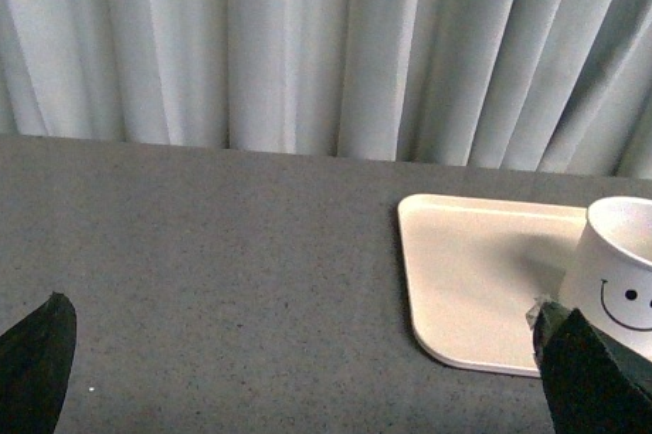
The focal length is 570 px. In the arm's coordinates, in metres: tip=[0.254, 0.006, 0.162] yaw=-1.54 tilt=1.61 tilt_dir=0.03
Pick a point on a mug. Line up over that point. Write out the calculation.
Mug: at (635, 273)
Where the gripper would land: below the picture
Offset right in the picture ≈ 0.241 m
Offset up in the picture ≈ 0.211 m
Picture right, in the arm's axes = (cos(yaw), sin(yaw)) = (cos(-1.54), sin(-1.54)) = (0.031, -1.000)
Picture up, in the arm's axes = (-sin(yaw), cos(yaw)) = (1.000, 0.031)
Move = offset right · picture right + offset up · picture up = 0.241 · (0.031, -1.000) + 0.211 · (1.000, 0.031) = (0.218, -0.234) m
New position = tip + move = (0.254, 0.006) + (0.218, -0.234) = (0.472, -0.228) m
Distance to move = √(0.218² + (-0.234)²) = 0.320 m
Lined up to begin with (within 0.02 m)? 0.320 ≥ 0.02, so no
